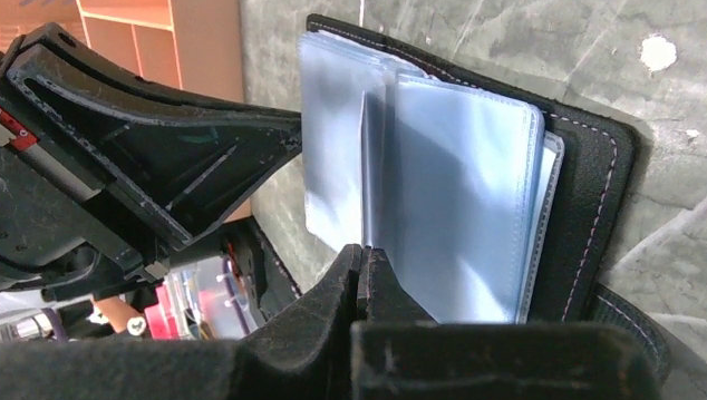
> Determine whether the spot at x=453, y=97 or the spot at x=400, y=154 is closer to the camera.
the spot at x=453, y=97
> Determine whether the spot at x=560, y=242 or the spot at x=321, y=152 is closer to the camera.
the spot at x=560, y=242
> Determine whether the spot at x=356, y=315 or the spot at x=384, y=0 is closer to the camera.
the spot at x=356, y=315
> Looking at this photo, what's the depth of the spot at x=223, y=139?
approximately 8.5 inches
